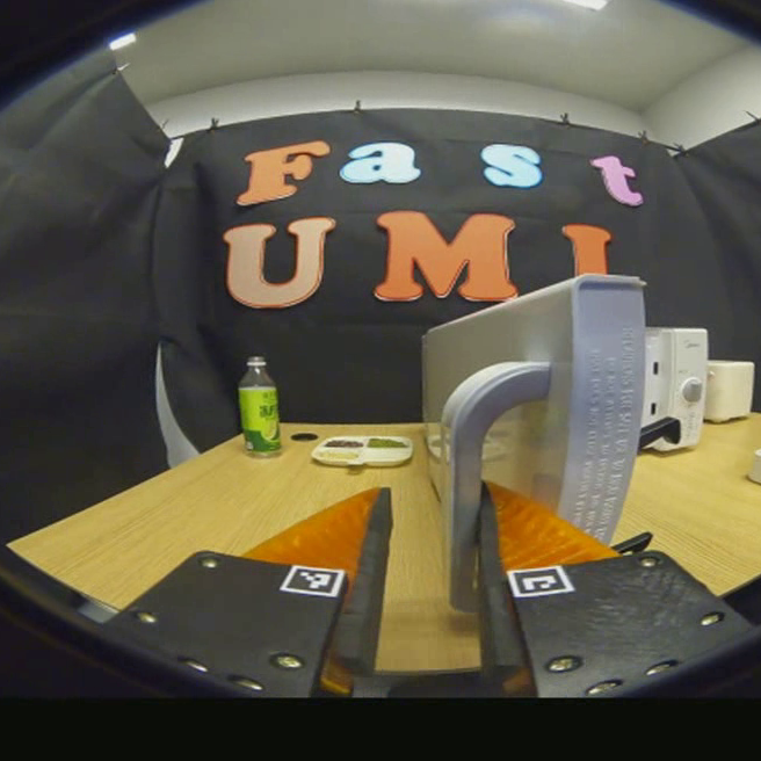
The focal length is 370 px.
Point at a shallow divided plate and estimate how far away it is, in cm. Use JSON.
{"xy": [362, 451], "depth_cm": 60.1}
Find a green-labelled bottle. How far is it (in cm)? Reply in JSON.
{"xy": [259, 406], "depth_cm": 55.0}
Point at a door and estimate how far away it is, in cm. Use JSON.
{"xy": [552, 389], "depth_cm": 12.6}
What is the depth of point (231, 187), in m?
0.92
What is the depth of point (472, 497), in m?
0.12
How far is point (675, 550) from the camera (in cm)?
22.0
